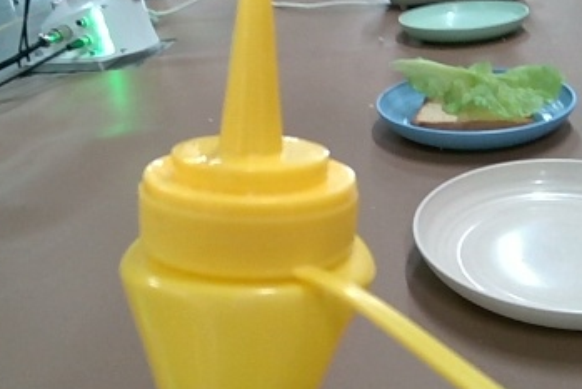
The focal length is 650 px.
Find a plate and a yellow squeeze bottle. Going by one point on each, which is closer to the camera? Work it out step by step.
Plate: at (571, 244), depth ~ 43.7 cm
Yellow squeeze bottle: at (245, 206), depth ~ 10.2 cm
Compare the depths: 10.2 < 43.7
Answer: yellow squeeze bottle
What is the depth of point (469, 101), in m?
0.625
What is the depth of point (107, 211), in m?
0.578
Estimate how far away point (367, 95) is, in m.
0.788
